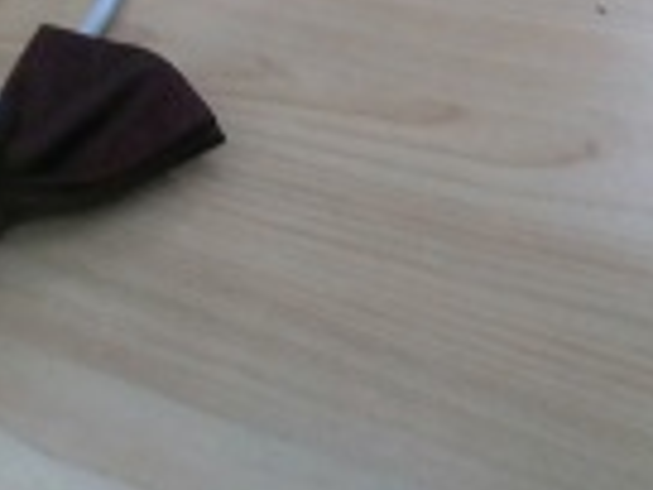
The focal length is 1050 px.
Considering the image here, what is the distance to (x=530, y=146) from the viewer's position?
24.2 centimetres

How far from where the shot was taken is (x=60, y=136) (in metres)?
0.228

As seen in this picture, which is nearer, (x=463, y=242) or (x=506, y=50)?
(x=463, y=242)

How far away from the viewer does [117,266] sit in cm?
22.5

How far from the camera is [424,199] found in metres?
0.234

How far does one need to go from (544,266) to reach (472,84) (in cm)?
5.7

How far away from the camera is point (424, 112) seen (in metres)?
0.250

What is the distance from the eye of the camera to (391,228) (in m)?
0.230

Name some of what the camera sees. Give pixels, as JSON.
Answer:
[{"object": "bow tie", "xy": [50, 136]}]

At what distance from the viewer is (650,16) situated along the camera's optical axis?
26.8cm

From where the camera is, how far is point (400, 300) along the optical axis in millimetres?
218

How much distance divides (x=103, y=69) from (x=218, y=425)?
0.089 m

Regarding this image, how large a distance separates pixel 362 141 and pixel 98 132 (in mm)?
61

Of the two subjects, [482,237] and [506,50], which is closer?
[482,237]

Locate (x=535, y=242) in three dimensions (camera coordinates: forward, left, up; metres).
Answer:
(0.226, -0.045, 0.001)

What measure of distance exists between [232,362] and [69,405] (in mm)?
33

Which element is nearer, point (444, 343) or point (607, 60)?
point (444, 343)

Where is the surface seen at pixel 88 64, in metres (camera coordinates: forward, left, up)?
(0.241, 0.056, 0.042)
